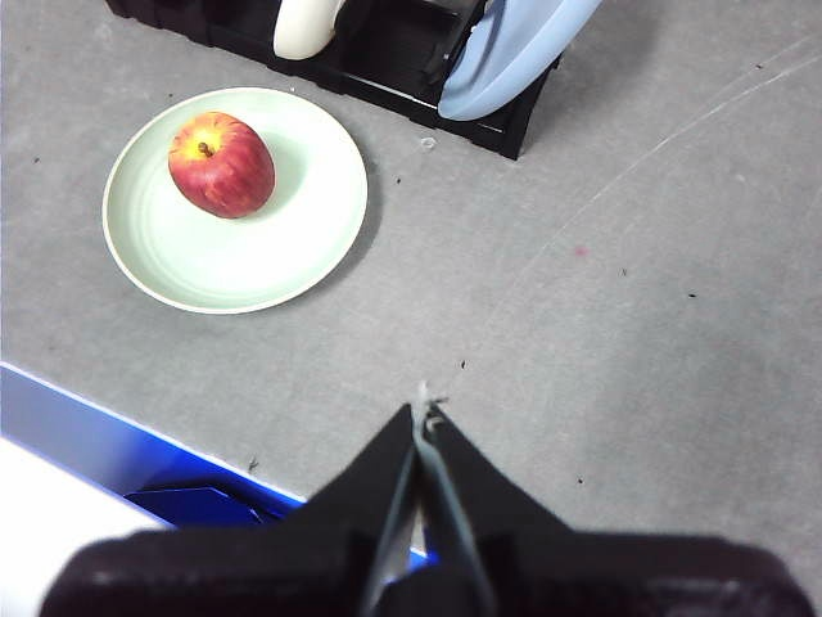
Does the plate at [256, 256] fit in 80 mm of space side to side? No
I'd like the distance from the camera to the apple at [220, 162]. The apple at [220, 162] sits about 403 mm away.
If you stretched a string from the plate at [256, 256] straight to the apple at [220, 162], how long would it be? roughly 77 mm
